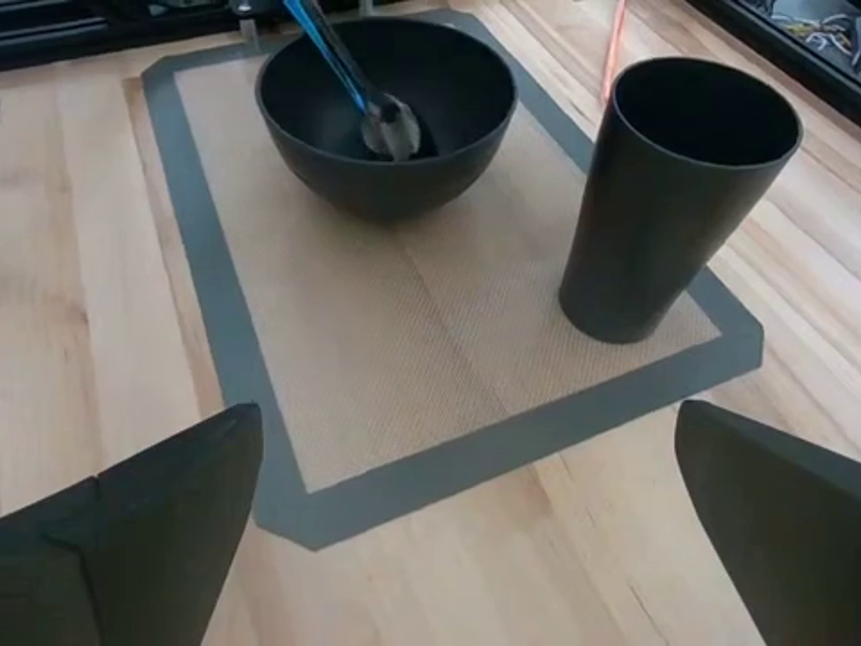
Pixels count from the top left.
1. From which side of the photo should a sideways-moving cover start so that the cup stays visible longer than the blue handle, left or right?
left
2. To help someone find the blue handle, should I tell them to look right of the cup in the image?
no
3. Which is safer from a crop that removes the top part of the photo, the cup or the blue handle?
the cup
